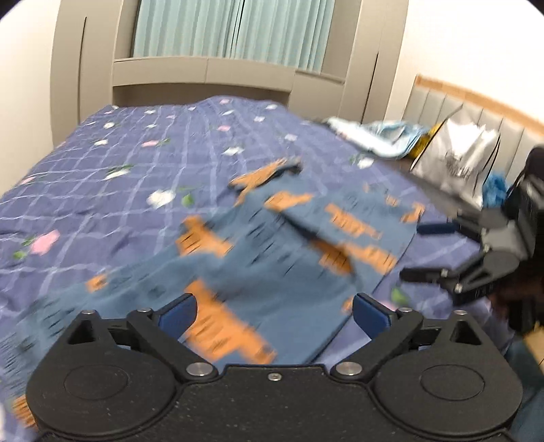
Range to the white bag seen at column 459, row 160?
The white bag seen at column 459, row 160 sits about 27.9 in away.
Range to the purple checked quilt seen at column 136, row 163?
The purple checked quilt seen at column 136, row 163 sits about 18.1 in away.
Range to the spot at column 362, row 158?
The spot at column 362, row 158 sits about 25.5 in away.
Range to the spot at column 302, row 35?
The spot at column 302, row 35 sits about 71.5 in away.
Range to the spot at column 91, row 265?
The spot at column 91, row 265 sits about 8.7 in away.
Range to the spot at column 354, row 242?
The spot at column 354, row 242 sits about 12.9 in away.
